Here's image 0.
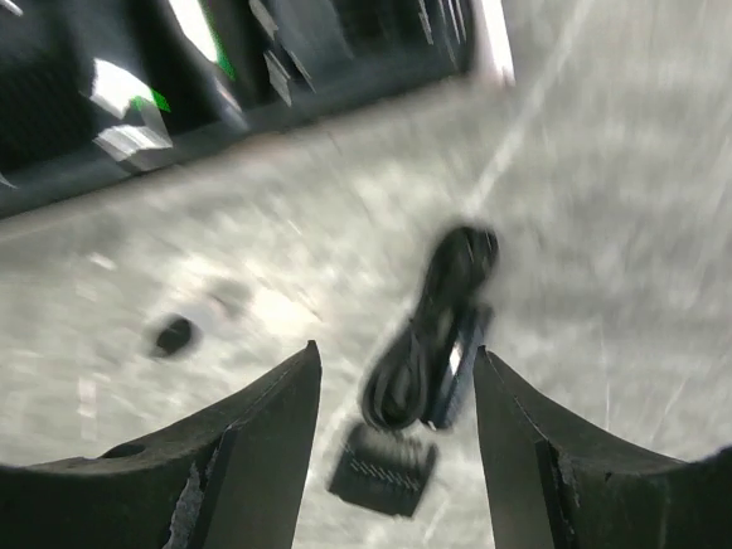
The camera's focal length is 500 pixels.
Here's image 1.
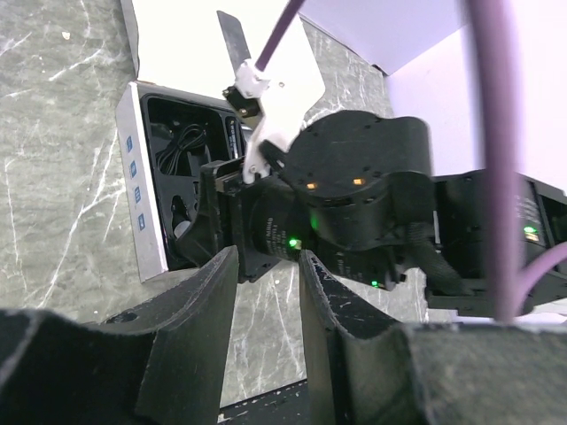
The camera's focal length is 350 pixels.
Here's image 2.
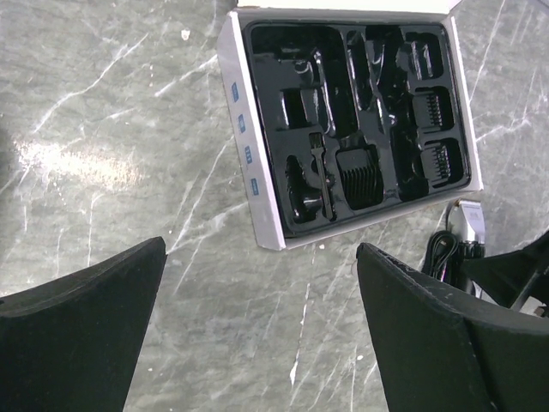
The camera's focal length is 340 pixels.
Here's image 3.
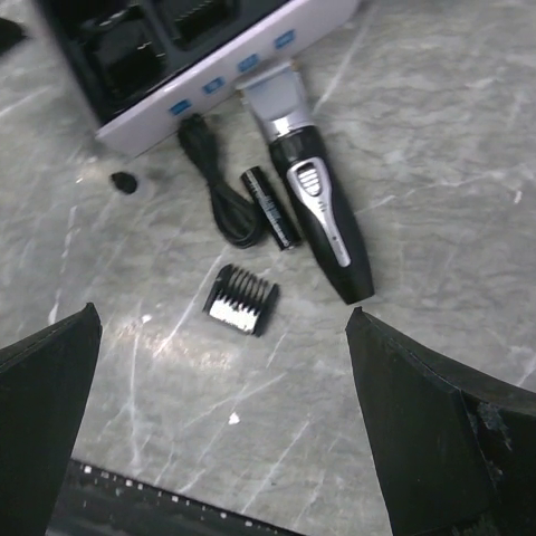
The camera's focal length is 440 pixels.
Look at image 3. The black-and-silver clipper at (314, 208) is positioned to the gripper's right.
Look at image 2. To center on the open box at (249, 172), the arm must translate left.
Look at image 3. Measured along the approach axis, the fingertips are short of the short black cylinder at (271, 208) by 15.8 centimetres.
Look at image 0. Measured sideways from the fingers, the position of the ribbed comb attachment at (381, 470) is 1.1 centimetres left.
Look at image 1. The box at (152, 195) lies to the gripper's left.
